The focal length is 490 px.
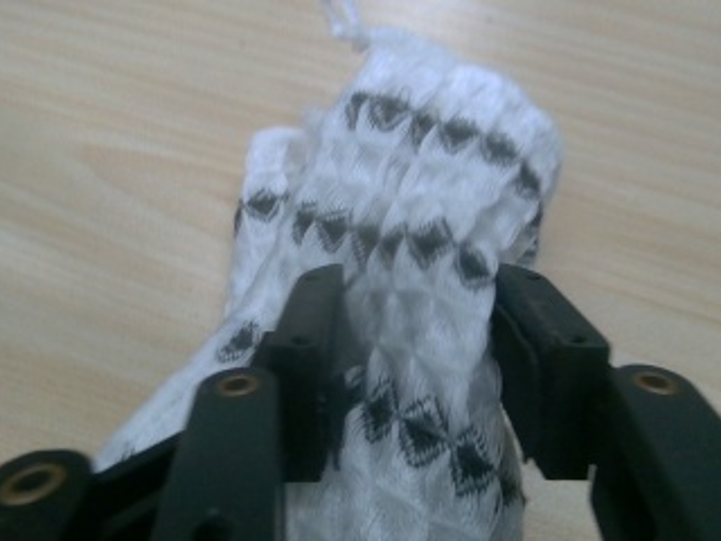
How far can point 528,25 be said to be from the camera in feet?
0.675

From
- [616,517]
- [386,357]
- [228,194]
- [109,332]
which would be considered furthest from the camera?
[228,194]

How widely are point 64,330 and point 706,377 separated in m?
0.187

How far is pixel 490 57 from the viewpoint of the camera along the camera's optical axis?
0.196 meters

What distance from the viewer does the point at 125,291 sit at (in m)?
0.145

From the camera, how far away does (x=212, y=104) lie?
0.177 metres

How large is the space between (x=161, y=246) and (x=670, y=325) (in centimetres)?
16.0

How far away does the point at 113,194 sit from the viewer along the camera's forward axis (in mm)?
159

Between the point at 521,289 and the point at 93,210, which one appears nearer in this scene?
the point at 521,289

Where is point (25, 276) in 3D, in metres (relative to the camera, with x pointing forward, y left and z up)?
(0.145, 0.098, -0.002)

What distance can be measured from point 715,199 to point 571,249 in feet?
0.204

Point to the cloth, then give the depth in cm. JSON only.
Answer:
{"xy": [426, 170], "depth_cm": 10.1}

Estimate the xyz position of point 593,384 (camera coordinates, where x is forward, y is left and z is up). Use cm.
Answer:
(7.1, -3.4, -1.7)

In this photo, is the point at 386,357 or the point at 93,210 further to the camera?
the point at 93,210

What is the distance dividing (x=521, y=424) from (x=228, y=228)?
0.109m

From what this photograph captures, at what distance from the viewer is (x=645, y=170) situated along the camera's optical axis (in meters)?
0.175

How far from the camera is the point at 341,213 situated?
0.106 m

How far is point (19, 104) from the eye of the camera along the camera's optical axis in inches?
6.78
